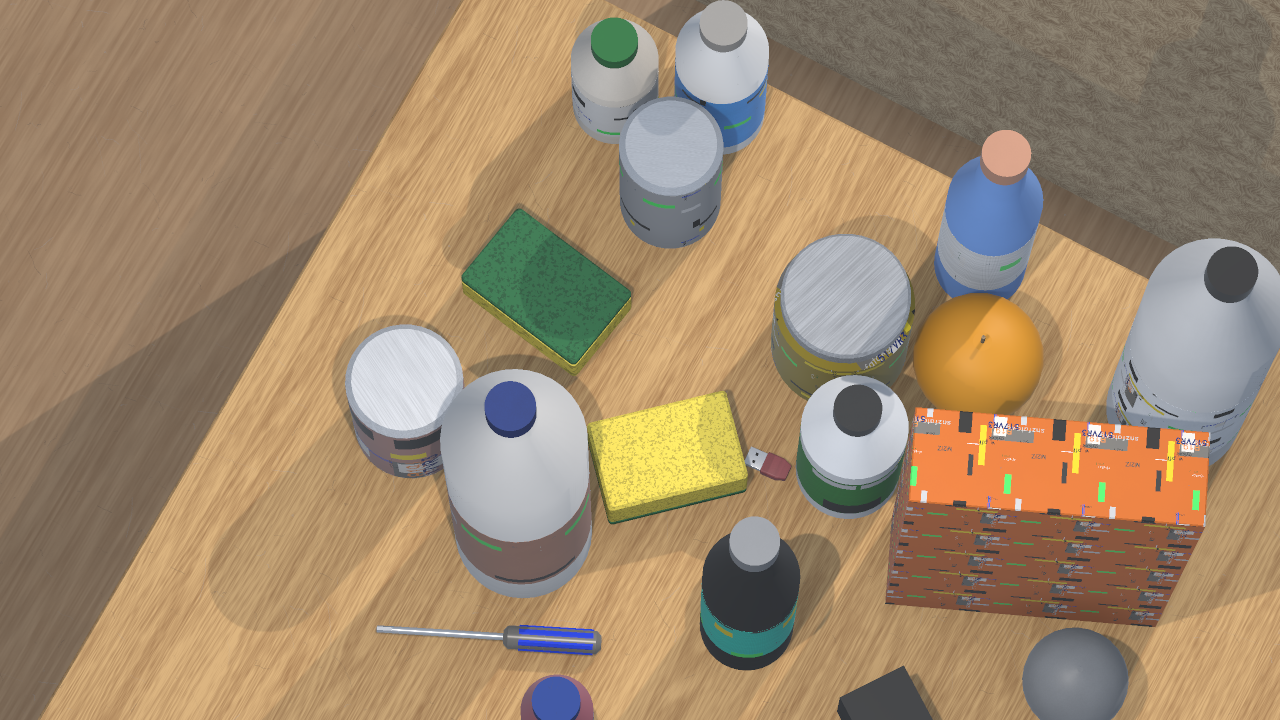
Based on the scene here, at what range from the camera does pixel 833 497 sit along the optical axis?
2935 mm

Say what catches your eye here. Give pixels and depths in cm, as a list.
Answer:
- box (1045,516): 270.8 cm
- bottle (725,70): 291.6 cm

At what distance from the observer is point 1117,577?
111.80 inches

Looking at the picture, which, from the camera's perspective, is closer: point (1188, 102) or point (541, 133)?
point (541, 133)

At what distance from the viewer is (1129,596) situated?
288.6 centimetres

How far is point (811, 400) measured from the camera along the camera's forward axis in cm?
289.2

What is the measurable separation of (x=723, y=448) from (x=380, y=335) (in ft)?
0.766

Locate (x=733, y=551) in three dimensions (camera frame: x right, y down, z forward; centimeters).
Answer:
(5.5, 11.3, 273.9)

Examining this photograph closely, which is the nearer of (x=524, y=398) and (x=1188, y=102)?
(x=524, y=398)

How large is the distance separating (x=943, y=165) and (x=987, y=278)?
102.2cm

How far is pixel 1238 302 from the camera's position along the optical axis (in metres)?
2.715

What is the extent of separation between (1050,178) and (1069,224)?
43mm

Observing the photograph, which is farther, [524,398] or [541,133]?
[541,133]

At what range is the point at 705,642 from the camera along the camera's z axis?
2.949 metres

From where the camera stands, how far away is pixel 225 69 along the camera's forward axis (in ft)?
13.108

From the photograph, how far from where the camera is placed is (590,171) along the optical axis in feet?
9.993

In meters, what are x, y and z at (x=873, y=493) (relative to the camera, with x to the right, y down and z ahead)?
(0.148, 0.084, 2.928)

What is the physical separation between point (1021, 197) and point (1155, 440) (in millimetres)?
217
